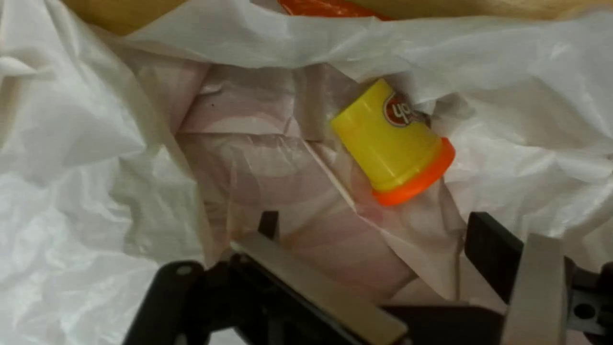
Does point (287, 199) or the yellow tub located at (390, 139) sit farther from the camera?

Point (287, 199).

